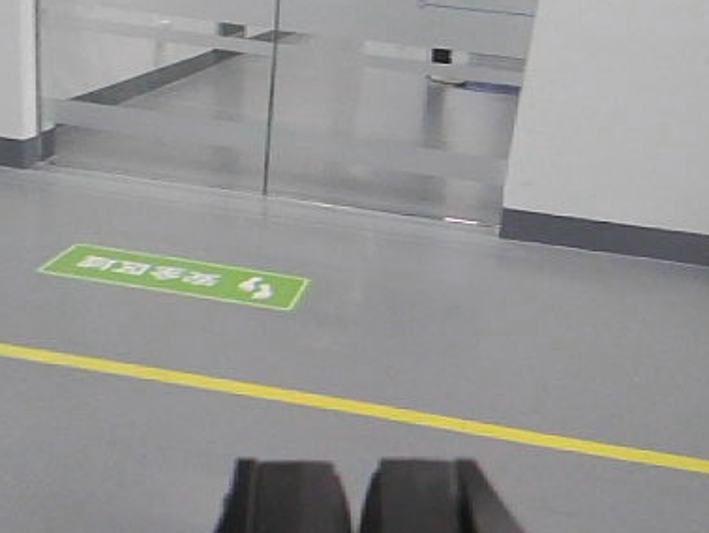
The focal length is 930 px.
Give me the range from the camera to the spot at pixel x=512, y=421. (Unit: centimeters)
210.8 cm
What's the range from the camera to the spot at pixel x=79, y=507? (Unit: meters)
1.660 m
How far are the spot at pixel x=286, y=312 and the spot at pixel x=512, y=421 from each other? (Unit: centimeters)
75.8 cm
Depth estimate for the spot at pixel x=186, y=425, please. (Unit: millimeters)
1963 mm
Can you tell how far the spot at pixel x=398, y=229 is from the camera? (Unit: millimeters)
3383 mm
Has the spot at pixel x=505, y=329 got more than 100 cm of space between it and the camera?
yep
